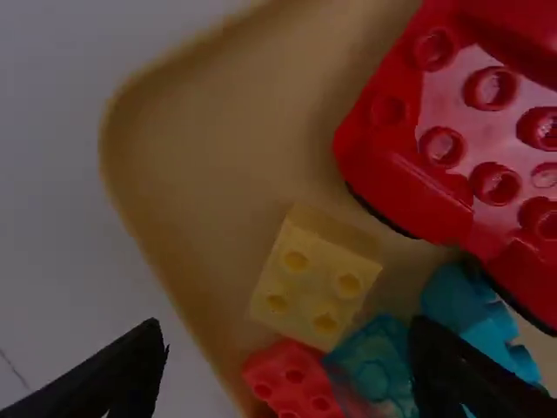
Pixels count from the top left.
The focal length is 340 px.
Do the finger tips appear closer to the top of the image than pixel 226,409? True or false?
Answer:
True.
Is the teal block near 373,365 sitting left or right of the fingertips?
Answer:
Right, as far as I can tell.
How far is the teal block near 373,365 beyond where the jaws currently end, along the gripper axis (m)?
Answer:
Still 0.015 m.
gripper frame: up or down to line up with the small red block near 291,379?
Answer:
The gripper should go down.
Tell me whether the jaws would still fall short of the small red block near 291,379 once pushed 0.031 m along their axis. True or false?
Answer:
false
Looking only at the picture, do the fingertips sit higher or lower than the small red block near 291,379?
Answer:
The fingertips are higher in the picture.
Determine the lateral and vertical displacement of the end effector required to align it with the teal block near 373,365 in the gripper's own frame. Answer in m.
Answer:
Shift 0.031 m right and 0.030 m down.
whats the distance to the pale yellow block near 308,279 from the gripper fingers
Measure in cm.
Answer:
Something like 2.1 cm.
